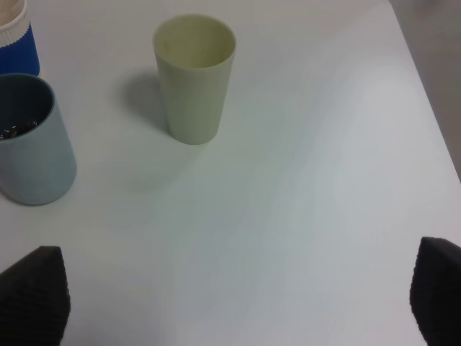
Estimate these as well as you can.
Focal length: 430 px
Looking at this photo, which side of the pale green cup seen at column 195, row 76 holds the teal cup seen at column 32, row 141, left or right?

Left.

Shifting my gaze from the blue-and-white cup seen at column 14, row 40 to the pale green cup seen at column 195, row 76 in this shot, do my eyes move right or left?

Right.

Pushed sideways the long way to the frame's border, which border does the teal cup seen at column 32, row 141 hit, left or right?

Right.

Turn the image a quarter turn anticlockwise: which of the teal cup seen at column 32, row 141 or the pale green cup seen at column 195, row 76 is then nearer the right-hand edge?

The teal cup.

